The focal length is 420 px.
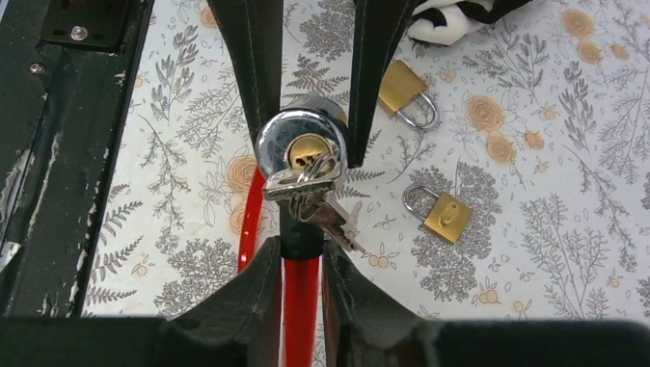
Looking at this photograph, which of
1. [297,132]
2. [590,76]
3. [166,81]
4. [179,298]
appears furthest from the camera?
[590,76]

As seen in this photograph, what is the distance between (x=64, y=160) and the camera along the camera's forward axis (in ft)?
1.109

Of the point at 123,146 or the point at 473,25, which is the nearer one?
the point at 123,146

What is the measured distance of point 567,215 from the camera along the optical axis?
39.1 centimetres

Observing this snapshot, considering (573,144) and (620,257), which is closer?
(620,257)

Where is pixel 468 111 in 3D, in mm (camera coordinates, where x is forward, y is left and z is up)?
(418, -140, 71)

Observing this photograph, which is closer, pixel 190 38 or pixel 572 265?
pixel 572 265

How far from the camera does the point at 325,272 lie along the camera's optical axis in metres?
0.122

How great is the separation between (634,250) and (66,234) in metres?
0.491

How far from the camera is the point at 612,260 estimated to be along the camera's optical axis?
381 mm

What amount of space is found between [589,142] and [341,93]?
0.253 metres

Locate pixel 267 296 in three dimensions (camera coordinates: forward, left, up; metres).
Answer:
(0.094, 0.013, -0.026)

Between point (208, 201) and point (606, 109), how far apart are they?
0.412 meters

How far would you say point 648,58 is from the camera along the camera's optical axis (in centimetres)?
48.2

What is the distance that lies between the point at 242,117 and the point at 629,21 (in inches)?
18.12

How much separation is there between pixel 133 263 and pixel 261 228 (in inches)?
4.08

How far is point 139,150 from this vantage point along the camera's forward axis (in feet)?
1.155

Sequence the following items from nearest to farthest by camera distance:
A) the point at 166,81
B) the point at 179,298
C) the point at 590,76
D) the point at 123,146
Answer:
the point at 179,298 < the point at 123,146 < the point at 166,81 < the point at 590,76

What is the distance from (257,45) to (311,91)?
0.291m

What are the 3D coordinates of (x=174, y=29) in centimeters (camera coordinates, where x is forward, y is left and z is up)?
(40.3, 14.8, 15.0)

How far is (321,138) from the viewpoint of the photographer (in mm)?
114

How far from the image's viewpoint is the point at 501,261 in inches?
14.34

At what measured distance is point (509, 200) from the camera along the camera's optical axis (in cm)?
38.8
